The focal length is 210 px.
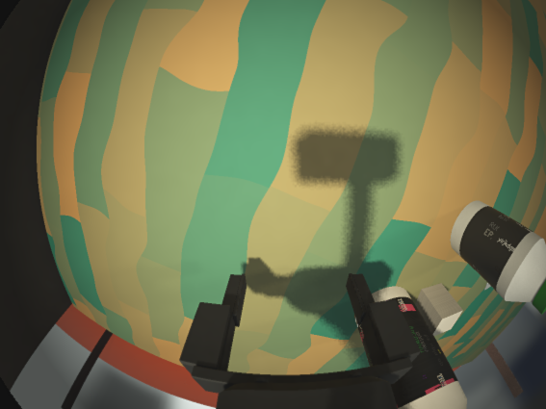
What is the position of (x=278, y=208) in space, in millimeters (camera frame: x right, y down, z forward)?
(4, 3, 140)

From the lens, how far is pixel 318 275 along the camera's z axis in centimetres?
15.9

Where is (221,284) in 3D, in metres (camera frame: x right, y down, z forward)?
(-0.045, 0.069, 0.168)

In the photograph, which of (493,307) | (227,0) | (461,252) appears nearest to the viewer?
(227,0)

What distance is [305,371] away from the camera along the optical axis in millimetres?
228

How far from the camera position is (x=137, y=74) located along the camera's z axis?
10.9cm

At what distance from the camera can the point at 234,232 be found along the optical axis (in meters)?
0.148

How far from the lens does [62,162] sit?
0.135 metres

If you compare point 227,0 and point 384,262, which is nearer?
point 227,0

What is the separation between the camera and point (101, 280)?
18.7 cm

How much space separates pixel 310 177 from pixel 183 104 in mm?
97

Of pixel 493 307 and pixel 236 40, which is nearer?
pixel 236 40

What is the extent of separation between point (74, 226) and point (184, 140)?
0.185m

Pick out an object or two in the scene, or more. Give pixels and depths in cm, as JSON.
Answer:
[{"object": "bottle", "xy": [424, 377], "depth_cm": 7.5}, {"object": "block", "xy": [438, 308], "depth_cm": 13.5}]

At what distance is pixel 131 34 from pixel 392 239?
0.868 feet

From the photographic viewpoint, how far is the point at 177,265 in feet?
0.537

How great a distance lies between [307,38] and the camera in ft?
0.325

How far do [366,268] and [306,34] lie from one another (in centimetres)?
17.8
